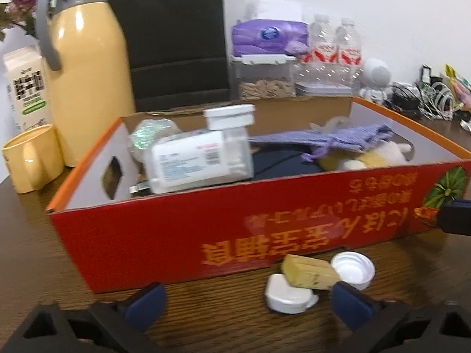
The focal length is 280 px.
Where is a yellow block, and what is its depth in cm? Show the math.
Position in the image: (303, 272)
Endpoints: (281, 268), (339, 277)
Size in the image = sqrt((339 - 281)**2 + (277 - 268)**2) = 59 px
Physical size ~ 3.5 cm
Depth = focal length * physical size / size in the image = 280 * 3.5 / 59 = 16.6 cm
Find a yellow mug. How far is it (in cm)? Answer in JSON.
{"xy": [33, 158], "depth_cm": 26.8}
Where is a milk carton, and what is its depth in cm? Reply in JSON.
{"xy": [27, 91], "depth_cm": 33.4}
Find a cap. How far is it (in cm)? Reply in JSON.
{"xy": [355, 268], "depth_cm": 17.2}
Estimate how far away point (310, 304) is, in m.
0.156
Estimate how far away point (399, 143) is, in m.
0.280
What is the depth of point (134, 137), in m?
0.274
